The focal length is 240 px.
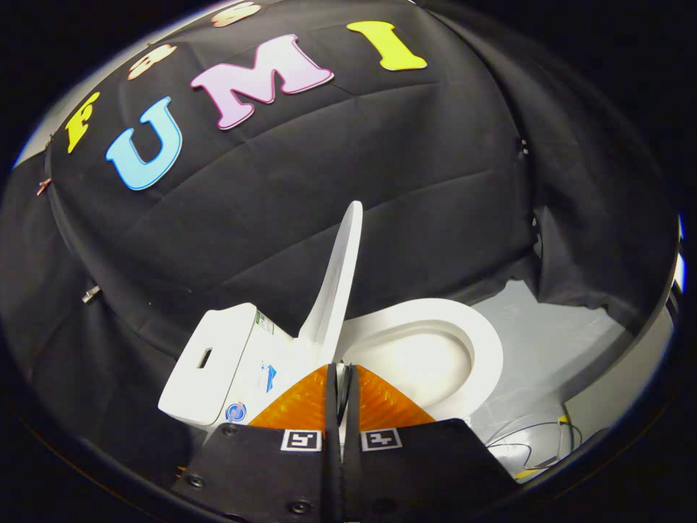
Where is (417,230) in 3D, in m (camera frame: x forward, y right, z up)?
(0.759, 0.229, 0.118)

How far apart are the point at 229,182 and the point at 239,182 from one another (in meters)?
0.035

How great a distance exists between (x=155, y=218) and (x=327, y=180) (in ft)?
1.988

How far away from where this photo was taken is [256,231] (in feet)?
2.271

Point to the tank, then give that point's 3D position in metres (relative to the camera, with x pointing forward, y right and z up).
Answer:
(213,363), at (0.396, -0.283, -0.242)

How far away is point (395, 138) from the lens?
0.598m

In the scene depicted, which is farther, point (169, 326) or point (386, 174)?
point (169, 326)

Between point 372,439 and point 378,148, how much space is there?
713 millimetres

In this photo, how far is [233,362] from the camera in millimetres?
387

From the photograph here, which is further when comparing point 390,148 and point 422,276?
point 422,276

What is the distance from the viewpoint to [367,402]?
0.096 metres

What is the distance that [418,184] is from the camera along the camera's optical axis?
2.233 ft

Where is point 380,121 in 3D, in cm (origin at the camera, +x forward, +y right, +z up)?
(56.7, 9.3, 46.0)

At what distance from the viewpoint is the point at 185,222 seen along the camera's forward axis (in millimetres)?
635

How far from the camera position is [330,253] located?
30.07 inches

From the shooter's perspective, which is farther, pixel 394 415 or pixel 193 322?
pixel 193 322

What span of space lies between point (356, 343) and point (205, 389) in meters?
0.351

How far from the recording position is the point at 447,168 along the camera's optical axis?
0.657 metres
